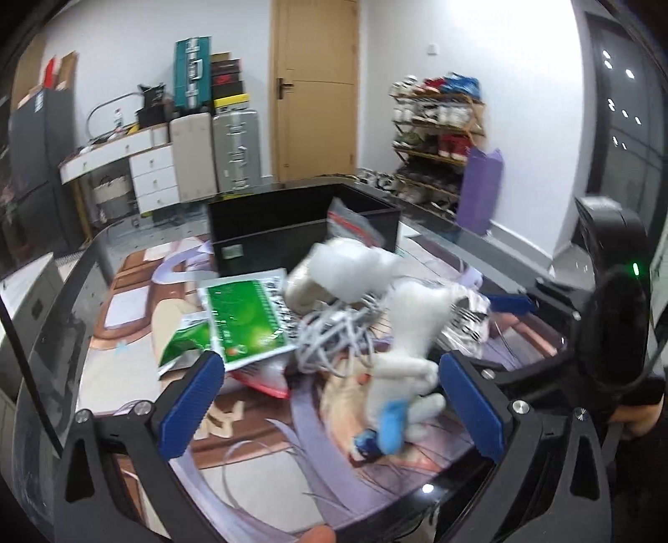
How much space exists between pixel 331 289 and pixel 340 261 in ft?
0.06

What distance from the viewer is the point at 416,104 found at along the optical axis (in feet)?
4.27

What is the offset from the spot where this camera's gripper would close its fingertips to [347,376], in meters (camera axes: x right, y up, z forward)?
(0.010, -0.027, 0.023)

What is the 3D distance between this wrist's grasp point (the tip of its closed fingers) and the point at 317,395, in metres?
0.04

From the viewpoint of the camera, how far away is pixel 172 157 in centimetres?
128.5

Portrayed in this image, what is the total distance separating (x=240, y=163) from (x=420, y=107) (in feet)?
4.01

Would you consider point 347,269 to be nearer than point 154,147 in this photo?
Yes

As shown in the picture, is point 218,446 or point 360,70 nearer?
point 218,446

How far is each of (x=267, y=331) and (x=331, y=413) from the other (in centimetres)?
6.0

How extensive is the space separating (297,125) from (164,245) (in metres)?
2.04

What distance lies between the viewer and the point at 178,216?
1.55 metres

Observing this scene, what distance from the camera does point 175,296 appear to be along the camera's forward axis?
0.21 m

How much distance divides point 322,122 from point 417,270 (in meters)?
2.22

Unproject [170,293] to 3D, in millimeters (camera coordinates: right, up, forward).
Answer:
(-159, -15, 217)

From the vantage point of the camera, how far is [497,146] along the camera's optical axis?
1099 mm

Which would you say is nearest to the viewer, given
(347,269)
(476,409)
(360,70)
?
(476,409)

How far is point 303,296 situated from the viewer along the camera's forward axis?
171 mm

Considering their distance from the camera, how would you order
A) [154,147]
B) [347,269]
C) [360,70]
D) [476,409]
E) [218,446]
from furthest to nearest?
[360,70] > [154,147] > [347,269] > [218,446] > [476,409]

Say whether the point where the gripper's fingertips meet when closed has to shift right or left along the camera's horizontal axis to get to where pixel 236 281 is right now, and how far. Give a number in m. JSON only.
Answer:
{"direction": "left", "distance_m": 0.064}

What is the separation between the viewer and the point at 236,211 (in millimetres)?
247

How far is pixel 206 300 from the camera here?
0.15m

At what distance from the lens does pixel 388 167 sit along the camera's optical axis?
80.78 inches

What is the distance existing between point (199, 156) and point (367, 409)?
68.59 inches

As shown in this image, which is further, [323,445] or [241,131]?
[241,131]

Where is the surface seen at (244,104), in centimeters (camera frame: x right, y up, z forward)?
(-59.3, 117.1, 137.4)

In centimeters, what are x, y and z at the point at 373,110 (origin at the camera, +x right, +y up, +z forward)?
(37.4, 151.5, 195.5)

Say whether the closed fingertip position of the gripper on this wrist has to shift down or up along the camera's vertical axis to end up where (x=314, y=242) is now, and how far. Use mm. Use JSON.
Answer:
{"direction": "up", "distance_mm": 61}
